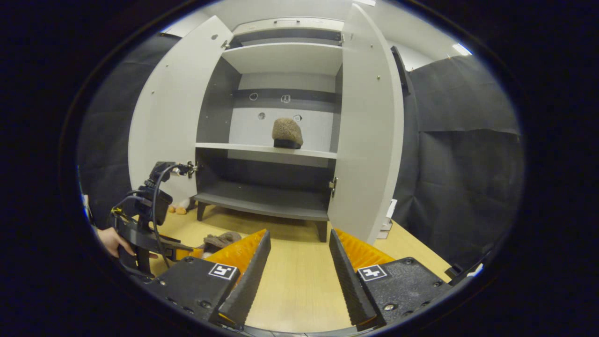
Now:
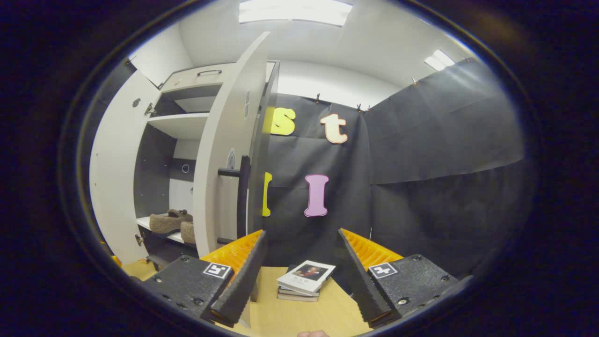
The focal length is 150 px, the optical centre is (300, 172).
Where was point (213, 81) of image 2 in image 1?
[293, 26]
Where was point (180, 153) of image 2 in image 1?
[244, 85]
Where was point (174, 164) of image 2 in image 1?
[239, 95]
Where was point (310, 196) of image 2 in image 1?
hidden
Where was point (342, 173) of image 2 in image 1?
hidden
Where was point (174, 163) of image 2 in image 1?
[239, 94]
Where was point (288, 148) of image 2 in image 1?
hidden
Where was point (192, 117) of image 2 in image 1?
[283, 43]
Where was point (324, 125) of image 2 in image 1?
hidden
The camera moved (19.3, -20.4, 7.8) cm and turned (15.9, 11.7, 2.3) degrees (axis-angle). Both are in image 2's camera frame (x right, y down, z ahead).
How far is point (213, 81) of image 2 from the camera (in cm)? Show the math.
Match in image 1: (293, 26)
Lens distortion: too large to triangulate
Depth by eye ≈ 37.2 cm
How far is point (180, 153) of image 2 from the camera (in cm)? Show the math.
Match in image 1: (244, 85)
Lens distortion: too large to triangulate
Depth by eye ≈ 55.8 cm
